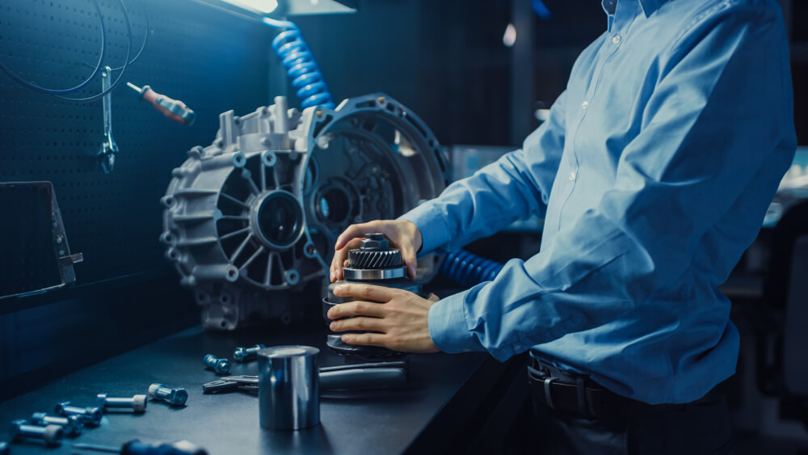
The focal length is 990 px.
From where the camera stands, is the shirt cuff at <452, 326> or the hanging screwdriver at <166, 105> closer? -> shirt cuff
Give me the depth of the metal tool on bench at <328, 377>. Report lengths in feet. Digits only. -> 4.6
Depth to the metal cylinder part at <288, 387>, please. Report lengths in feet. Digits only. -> 4.2
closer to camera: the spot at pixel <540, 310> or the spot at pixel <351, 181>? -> spot at pixel <540, 310>
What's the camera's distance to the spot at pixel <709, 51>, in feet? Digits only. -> 4.4
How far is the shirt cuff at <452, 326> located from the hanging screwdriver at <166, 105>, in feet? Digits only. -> 2.3
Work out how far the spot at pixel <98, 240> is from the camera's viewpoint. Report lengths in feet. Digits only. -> 5.7
